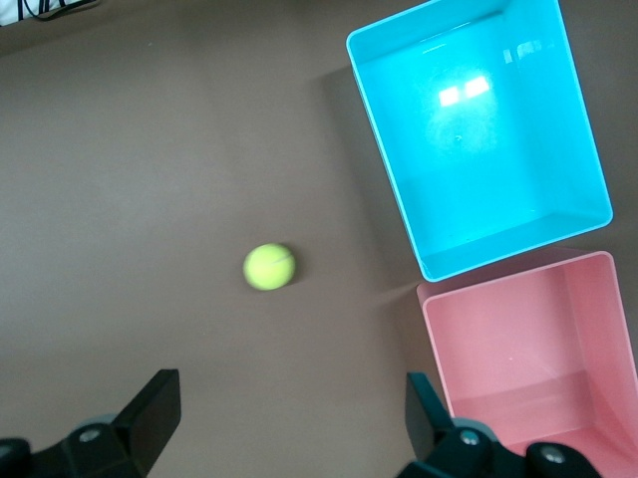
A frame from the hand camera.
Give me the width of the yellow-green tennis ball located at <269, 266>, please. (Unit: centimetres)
approx. 7.4 centimetres
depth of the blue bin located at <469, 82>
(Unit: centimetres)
approx. 54.4 centimetres
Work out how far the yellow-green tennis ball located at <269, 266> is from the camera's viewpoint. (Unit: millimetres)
approx. 547 millimetres
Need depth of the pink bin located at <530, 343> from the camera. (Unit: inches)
approx. 23.0 inches
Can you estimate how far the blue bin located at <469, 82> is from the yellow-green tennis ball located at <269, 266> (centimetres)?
approx. 38.5 centimetres
